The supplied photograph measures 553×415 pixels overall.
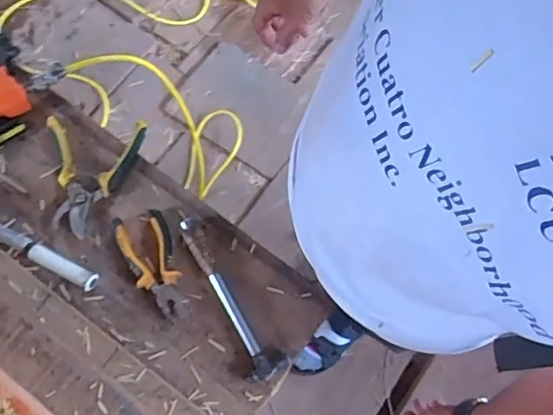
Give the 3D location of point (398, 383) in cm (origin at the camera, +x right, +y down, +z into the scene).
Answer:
(31.5, 45.4, 137.9)

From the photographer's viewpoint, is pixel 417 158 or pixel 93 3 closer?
pixel 417 158

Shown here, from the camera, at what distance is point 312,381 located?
1342 mm

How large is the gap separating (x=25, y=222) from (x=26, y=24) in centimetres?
123.0

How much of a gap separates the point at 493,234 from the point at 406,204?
0.067 metres

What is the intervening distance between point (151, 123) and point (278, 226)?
51.4cm

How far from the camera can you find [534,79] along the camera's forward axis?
0.222 metres

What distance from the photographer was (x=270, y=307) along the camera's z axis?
0.730 meters

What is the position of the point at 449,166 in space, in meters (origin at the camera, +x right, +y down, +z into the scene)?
(0.095, -0.022, 0.294)

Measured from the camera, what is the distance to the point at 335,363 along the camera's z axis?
4.410 feet

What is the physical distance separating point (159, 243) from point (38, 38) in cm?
128.6

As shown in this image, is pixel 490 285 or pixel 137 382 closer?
pixel 490 285

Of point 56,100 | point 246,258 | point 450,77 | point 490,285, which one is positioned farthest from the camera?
point 56,100

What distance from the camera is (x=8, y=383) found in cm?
60.2

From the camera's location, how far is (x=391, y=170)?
0.333 metres

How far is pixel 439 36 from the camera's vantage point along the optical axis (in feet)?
0.861

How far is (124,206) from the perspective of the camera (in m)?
0.778

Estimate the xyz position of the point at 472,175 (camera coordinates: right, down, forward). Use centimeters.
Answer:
(10.3, -1.7, 28.1)

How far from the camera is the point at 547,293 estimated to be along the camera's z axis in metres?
0.271

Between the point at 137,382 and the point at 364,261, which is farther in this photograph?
the point at 137,382

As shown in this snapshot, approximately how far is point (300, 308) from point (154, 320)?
0.643ft

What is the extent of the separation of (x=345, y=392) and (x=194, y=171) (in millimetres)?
734

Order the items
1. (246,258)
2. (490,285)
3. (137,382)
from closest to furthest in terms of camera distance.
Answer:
(490,285) → (137,382) → (246,258)
